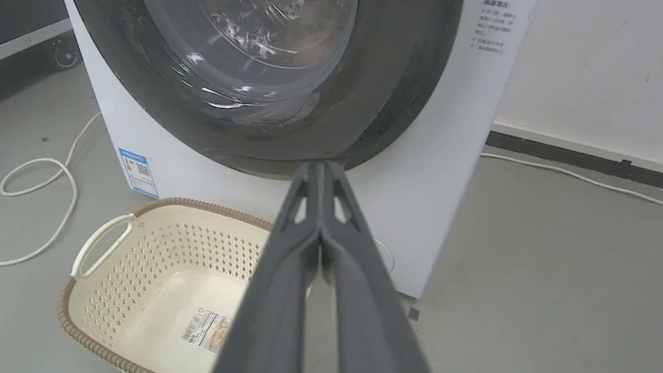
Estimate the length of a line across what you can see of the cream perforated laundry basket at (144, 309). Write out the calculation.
Actual size ≈ 25.1 cm
Opposite edges: (120, 369), (191, 200)
Size in pixels = √((191 − 120)² + (369 − 200)²) = 183 px
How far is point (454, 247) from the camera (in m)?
0.733
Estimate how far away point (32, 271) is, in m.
0.663
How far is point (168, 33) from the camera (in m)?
0.518
